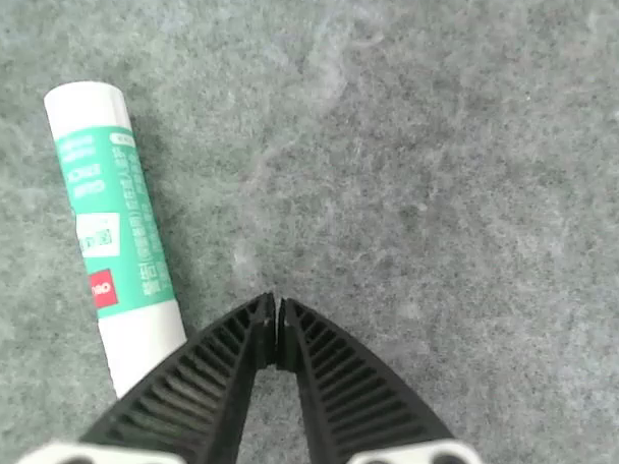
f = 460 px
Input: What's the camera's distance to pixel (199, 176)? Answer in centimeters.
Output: 13.6cm
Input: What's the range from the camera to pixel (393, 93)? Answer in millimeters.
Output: 144mm
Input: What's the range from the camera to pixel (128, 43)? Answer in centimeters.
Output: 13.8cm
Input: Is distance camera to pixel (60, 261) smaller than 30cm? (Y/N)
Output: Y
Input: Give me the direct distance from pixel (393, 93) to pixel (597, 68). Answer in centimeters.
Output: 7.1cm
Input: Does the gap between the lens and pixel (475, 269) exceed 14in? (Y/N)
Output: N
